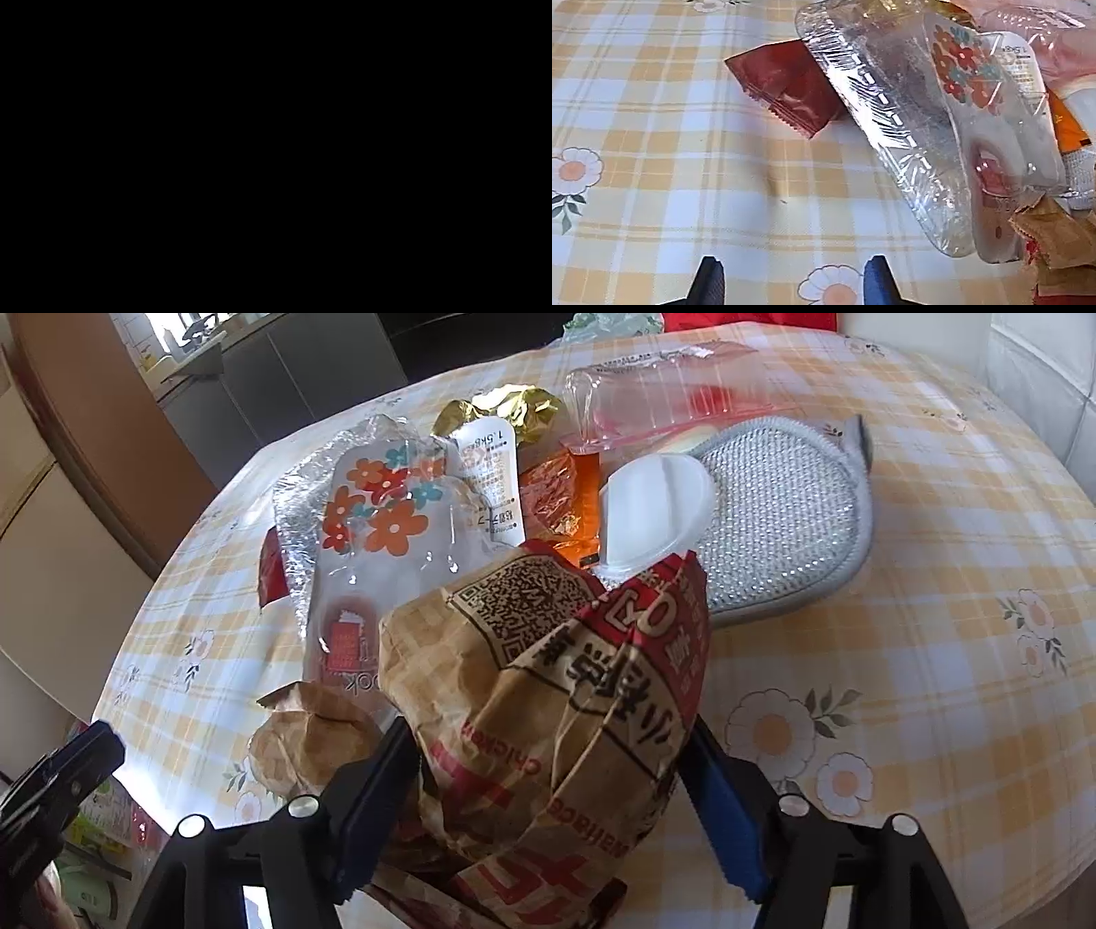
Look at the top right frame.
Q1. Measure the width of the dark red wrapper at 788,84 from the image.
A1. 4.2 centimeters

